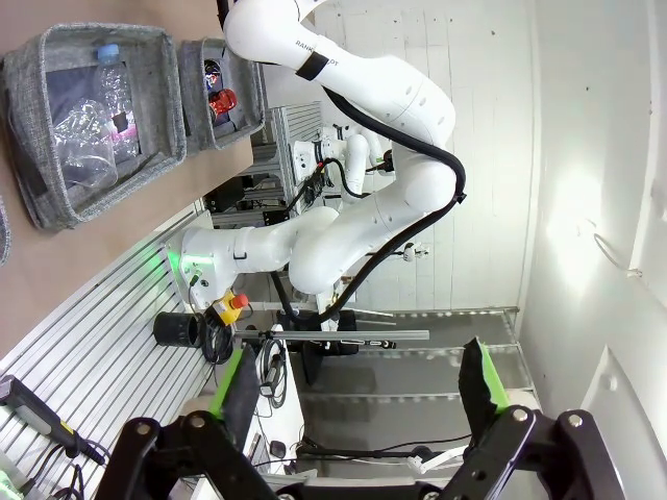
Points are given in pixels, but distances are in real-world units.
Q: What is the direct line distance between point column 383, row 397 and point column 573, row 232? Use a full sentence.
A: The distance separating point column 383, row 397 and point column 573, row 232 is roughly 6.9 feet.
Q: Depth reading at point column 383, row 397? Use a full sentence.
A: Judging by eye, point column 383, row 397 is 10.3 feet from the camera.
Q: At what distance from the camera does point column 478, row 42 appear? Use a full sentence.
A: The camera is separated from point column 478, row 42 by 9.7 feet.
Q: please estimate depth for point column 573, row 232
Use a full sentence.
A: The scene depth at point column 573, row 232 is 8.3 feet.
